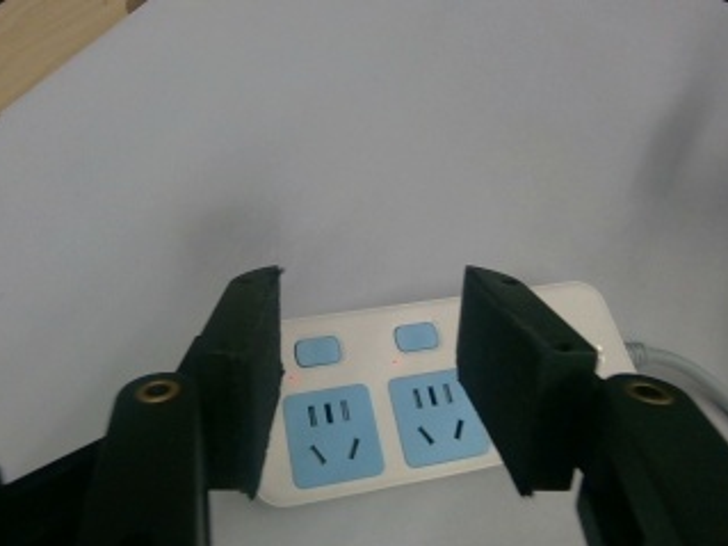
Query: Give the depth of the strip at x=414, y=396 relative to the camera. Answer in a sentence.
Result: The strip at x=414, y=396 sits about 20.0 cm away.
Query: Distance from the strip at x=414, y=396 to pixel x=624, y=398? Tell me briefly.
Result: Roughly 13.4 cm in a straight line.
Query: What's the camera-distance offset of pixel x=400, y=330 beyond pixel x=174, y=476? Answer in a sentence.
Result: My estimate is 15.9 cm.
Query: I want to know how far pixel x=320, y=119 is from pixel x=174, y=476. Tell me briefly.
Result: Somewhere around 26.5 cm.
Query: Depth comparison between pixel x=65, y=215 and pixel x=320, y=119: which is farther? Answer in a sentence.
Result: I think pixel x=320, y=119.
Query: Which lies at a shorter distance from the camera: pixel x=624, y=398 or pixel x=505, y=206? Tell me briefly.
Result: Pixel x=624, y=398, I think.
